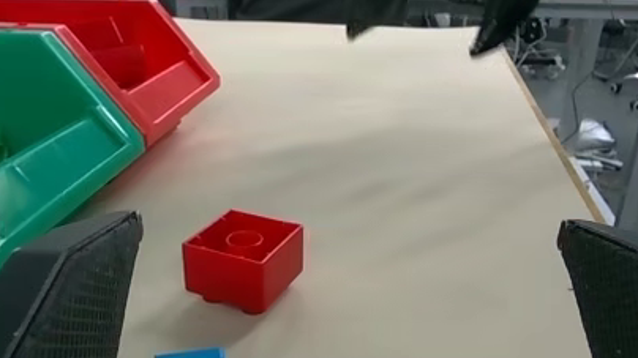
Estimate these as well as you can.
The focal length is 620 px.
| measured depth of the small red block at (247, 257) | 22.1 centimeters. |
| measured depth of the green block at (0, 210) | 20.3 centimeters. |
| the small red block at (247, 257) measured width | 4.3 centimeters. |
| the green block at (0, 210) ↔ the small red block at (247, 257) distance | 8.3 centimeters. |
